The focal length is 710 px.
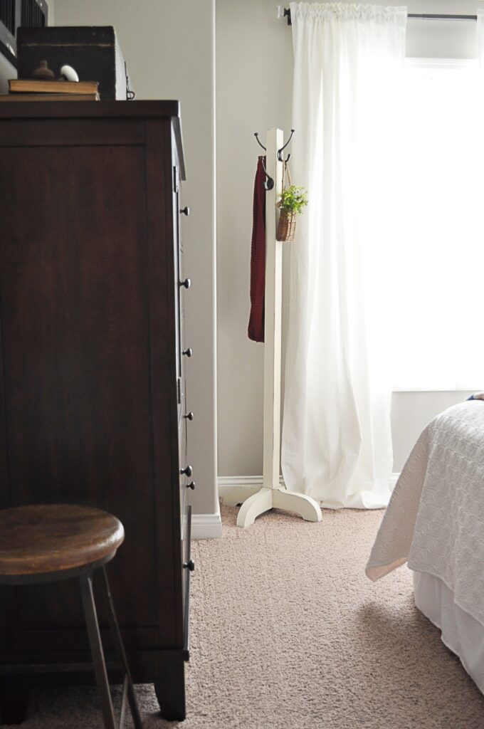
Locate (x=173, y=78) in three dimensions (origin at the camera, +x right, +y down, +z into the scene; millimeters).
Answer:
(-282, -1173, 2926)

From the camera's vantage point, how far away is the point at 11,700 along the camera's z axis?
1.77 metres

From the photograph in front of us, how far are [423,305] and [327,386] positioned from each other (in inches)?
27.9

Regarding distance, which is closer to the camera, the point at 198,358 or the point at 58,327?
the point at 58,327

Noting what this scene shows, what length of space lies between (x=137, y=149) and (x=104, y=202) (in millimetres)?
145

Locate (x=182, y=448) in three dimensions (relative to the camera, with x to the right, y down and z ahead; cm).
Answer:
(-18, 26, 221)

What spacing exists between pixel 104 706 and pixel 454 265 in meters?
3.12

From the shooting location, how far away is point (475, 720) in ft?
5.93

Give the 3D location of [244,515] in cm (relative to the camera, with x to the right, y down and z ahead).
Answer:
(1, 70, 334)

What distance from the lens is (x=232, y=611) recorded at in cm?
245

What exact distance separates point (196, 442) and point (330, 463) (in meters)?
0.92

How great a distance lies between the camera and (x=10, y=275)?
1667mm

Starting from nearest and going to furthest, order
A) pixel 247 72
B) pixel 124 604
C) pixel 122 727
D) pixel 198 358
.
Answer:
pixel 122 727
pixel 124 604
pixel 198 358
pixel 247 72

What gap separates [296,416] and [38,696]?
2032mm

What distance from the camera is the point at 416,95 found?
3.77 m

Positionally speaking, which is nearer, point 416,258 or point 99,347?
point 99,347

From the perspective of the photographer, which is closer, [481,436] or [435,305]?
[481,436]

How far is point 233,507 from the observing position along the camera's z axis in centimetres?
363

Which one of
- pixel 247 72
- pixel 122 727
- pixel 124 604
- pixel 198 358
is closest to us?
pixel 122 727

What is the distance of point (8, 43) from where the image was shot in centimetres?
195

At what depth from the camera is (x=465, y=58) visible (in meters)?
3.76

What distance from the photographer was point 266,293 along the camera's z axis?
3414 mm

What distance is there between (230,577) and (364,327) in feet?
4.96
